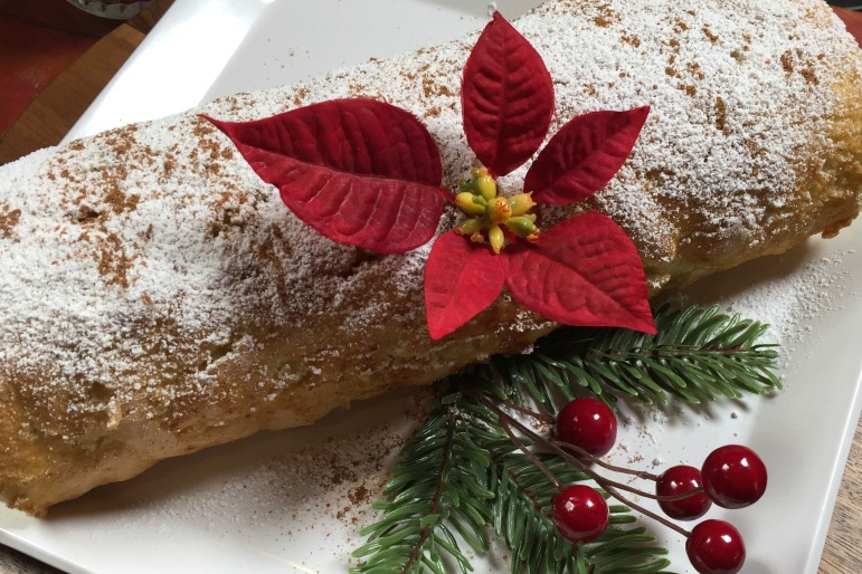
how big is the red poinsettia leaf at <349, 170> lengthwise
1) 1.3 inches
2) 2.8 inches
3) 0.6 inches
2
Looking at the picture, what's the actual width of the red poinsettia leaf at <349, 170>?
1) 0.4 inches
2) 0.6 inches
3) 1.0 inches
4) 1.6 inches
4
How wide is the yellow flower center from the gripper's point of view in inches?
1.0 inches
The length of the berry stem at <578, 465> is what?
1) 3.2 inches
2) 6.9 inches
1
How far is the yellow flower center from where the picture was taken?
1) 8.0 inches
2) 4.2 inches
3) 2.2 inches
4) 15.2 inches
4
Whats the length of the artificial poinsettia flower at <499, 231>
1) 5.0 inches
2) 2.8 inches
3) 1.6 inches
1
